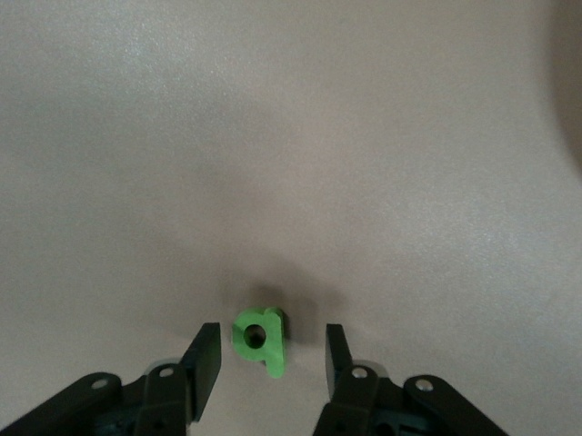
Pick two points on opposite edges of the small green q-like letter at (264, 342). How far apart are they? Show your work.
True span ≈ 2.3 cm
Opposite edges: (233, 344), (284, 342)
Apparent span = √((284 − 233)² + (344 − 342)²) = 51 px
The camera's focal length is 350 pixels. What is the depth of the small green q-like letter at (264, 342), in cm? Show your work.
Distance = focal length × true span / apparent span = 350 × 2.3 / 51 = 15.8 cm
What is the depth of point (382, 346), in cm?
16.6
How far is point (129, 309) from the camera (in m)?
0.17
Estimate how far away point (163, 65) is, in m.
0.15
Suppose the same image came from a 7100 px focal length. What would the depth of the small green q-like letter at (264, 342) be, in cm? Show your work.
Distance = focal length × true span / apparent span = 7100 × 2.3 / 51 = 320.2 cm
